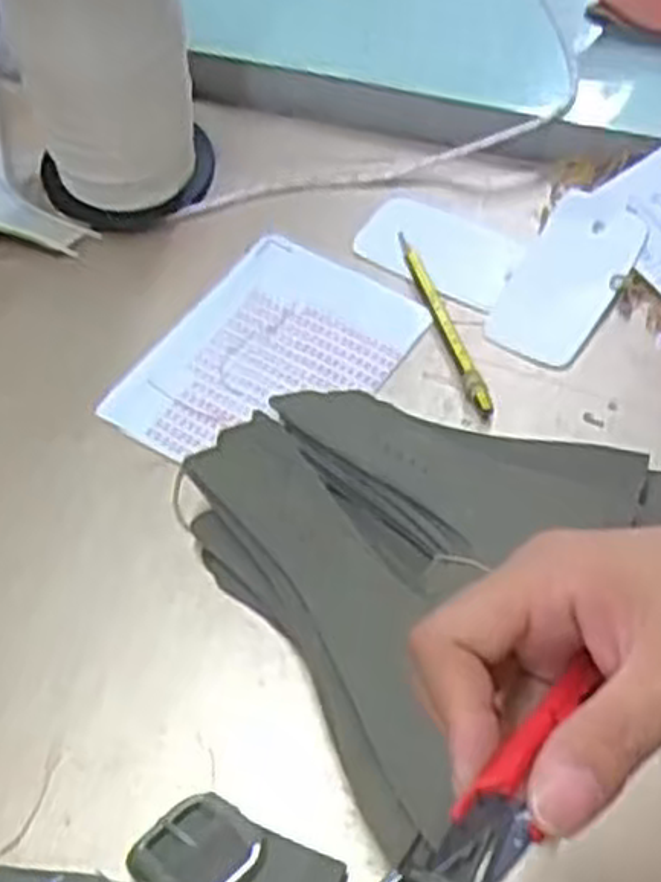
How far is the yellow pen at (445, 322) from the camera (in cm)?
56.8
